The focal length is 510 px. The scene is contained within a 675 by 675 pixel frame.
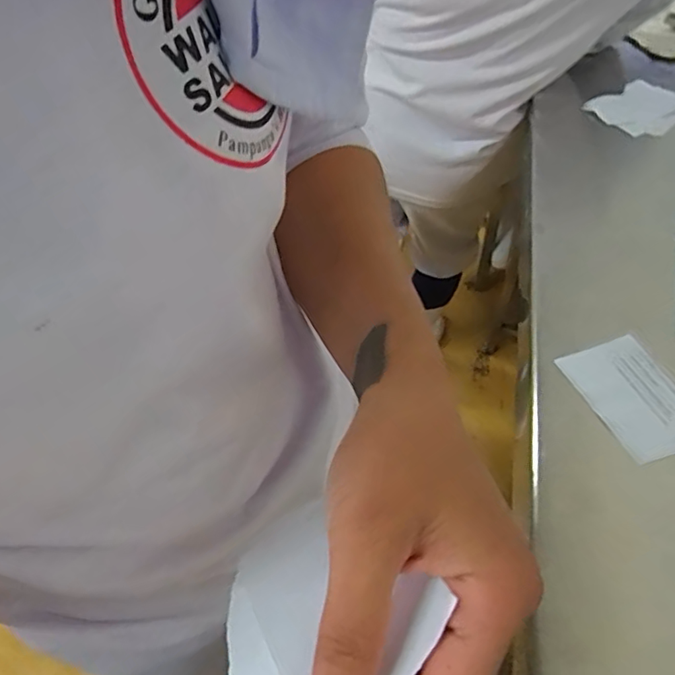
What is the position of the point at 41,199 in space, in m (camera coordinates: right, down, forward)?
(-0.082, -0.038, 0.137)

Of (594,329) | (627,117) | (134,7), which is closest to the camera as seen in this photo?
(134,7)

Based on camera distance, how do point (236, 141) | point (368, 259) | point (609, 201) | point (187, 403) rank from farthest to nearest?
1. point (609, 201)
2. point (368, 259)
3. point (187, 403)
4. point (236, 141)

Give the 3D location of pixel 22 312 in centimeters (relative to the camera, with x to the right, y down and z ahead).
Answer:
(-9.2, -0.7, 14.2)

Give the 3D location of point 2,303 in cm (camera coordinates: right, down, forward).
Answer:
(-9.6, -1.0, 13.8)

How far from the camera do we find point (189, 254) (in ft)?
0.547

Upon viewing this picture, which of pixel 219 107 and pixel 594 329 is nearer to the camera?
pixel 219 107

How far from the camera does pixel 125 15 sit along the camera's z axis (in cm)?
14.0

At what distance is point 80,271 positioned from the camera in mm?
147

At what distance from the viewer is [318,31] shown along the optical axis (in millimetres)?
190

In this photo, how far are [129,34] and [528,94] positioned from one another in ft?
2.549

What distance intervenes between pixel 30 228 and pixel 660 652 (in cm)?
38.6

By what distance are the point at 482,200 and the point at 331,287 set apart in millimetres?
838

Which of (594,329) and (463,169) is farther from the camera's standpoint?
(463,169)

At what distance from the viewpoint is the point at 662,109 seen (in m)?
0.762

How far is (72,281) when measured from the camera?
0.147 m

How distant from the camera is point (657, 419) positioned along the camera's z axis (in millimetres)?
421

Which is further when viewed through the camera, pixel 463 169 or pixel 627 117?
pixel 463 169

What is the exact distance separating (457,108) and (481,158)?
8.9 cm

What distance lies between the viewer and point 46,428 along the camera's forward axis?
0.167 m

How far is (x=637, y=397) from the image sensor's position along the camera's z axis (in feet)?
1.427

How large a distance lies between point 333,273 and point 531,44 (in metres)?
0.652

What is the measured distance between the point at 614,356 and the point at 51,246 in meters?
0.449
